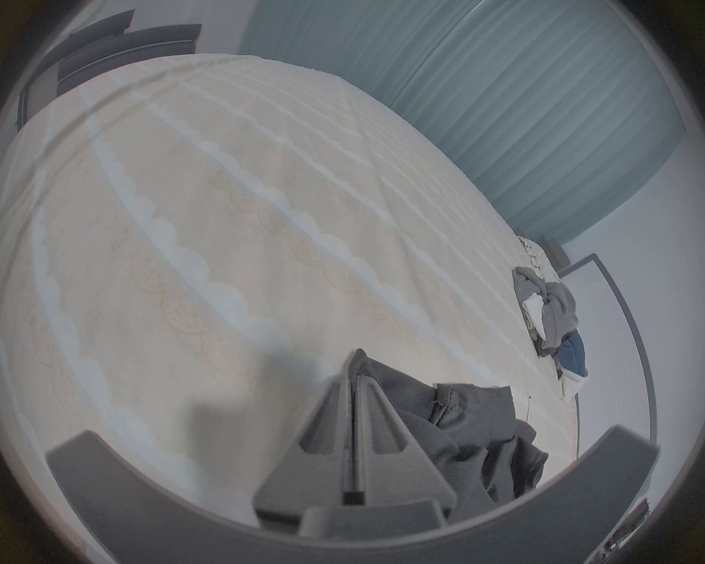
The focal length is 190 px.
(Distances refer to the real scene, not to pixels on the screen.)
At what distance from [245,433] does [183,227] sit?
0.11 meters

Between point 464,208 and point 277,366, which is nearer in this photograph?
point 277,366

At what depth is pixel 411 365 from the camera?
123mm

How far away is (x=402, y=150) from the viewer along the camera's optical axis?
0.37 metres

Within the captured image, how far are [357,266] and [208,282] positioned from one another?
0.10 metres

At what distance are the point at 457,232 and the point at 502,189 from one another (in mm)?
1320

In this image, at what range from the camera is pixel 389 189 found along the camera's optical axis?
0.23 m

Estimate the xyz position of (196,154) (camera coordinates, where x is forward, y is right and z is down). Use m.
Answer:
(0.109, -0.125, -0.104)

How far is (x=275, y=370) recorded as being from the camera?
0.08 meters

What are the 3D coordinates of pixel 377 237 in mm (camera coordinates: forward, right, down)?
(166, 23, -40)

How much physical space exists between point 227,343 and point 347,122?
0.39 m

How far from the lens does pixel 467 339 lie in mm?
172

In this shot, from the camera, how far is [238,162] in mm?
127

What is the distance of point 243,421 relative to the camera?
0.07 metres

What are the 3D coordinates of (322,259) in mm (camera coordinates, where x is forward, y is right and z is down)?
(126, -20, -16)

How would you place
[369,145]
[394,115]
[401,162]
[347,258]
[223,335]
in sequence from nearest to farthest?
[223,335]
[347,258]
[369,145]
[401,162]
[394,115]

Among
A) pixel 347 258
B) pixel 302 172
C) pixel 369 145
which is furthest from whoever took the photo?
pixel 369 145

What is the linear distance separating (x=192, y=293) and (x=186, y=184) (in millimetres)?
84

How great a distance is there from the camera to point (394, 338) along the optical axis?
4.99 inches

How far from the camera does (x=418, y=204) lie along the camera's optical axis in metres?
0.25

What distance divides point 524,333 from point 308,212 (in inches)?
16.85

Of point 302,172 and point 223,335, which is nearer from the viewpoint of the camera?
point 223,335

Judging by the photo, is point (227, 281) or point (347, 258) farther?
point (347, 258)
